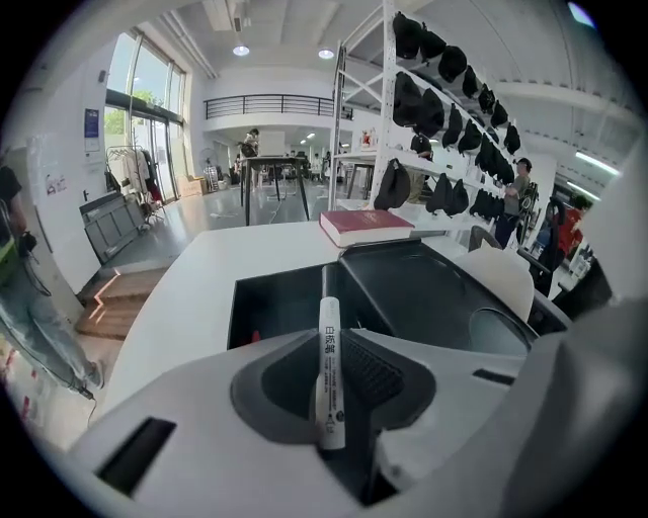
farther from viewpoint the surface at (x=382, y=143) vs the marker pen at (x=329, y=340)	The surface at (x=382, y=143).
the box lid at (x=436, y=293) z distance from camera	5.1in.
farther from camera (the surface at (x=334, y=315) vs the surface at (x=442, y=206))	The surface at (x=442, y=206).
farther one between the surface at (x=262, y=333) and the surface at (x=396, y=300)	The surface at (x=262, y=333).
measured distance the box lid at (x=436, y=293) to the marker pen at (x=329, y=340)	4.4in.
